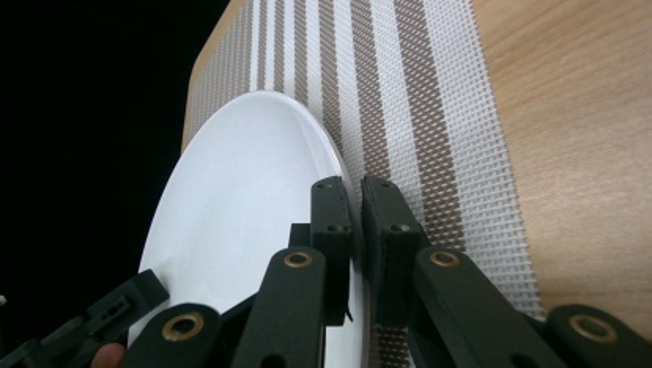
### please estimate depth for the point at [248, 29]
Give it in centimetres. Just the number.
25.6

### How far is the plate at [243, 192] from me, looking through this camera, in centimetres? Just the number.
19.5

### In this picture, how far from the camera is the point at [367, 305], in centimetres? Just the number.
8.5

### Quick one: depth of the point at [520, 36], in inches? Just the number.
3.3

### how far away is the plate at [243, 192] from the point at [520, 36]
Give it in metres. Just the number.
0.151

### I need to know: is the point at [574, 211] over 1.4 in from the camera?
yes

